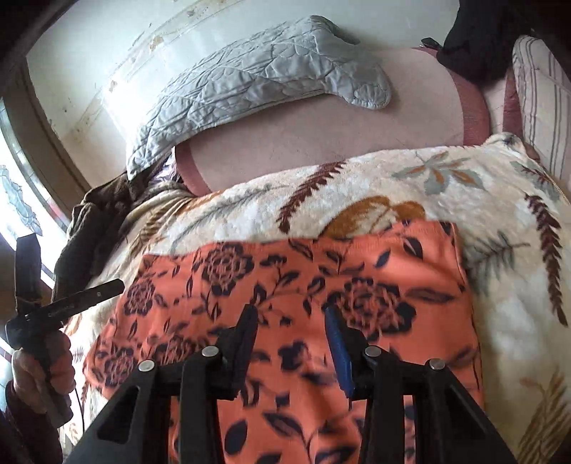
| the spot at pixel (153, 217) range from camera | 48.3 centimeters |
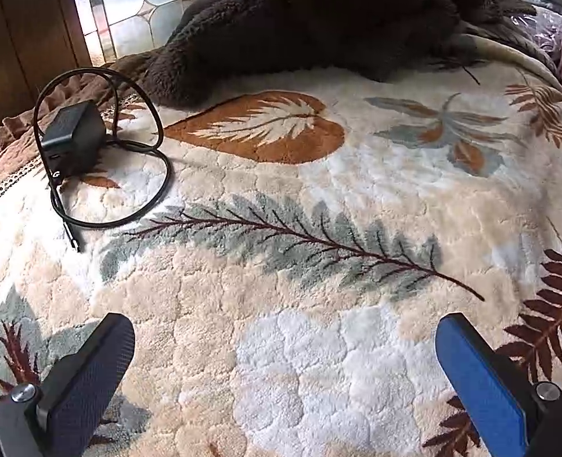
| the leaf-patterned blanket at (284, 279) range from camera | 21.0 centimeters |
